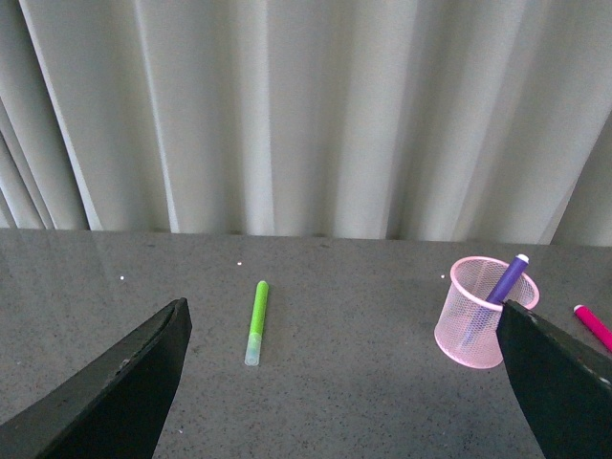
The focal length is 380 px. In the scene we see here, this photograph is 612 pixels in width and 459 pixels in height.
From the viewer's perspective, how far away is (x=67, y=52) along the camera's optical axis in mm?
487

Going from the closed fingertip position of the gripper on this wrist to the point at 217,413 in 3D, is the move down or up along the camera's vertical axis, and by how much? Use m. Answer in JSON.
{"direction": "down", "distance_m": 0.149}

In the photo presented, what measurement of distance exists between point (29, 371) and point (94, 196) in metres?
0.293

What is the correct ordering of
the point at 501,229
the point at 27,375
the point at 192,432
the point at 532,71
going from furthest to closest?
the point at 501,229 → the point at 532,71 → the point at 27,375 → the point at 192,432

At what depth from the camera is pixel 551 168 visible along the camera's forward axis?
23.18 inches

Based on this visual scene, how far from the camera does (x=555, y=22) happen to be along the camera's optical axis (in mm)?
491

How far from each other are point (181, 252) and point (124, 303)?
0.126 m

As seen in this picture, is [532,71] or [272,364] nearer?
[272,364]

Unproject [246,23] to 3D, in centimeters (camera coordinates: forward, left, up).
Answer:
(48.0, 7.5, 26.8)

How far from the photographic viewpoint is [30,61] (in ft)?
1.667

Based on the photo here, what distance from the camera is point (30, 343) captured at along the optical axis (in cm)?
42.8

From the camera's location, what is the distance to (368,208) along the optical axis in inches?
24.66

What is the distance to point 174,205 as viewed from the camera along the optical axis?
0.608 meters

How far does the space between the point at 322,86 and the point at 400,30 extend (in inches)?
4.80

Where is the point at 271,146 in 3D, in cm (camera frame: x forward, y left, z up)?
(54.7, 4.9, 12.7)

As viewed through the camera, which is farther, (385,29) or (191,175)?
(191,175)

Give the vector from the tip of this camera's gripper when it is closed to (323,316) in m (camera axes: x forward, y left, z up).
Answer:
(0.381, -0.014, -0.081)

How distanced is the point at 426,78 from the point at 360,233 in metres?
0.261

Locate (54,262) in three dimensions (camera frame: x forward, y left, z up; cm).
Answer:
(56.1, 37.3, -4.0)

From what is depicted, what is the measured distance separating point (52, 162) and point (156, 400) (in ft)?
2.076

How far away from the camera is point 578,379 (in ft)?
0.242

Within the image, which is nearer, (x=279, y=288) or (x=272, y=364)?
(x=272, y=364)

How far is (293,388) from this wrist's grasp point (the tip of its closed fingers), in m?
0.319

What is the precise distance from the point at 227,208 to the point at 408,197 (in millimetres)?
315

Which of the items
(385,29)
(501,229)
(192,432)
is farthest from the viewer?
(501,229)

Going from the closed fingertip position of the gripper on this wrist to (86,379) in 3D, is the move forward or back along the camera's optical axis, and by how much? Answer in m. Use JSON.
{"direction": "back", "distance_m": 0.033}

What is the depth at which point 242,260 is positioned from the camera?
0.584 m
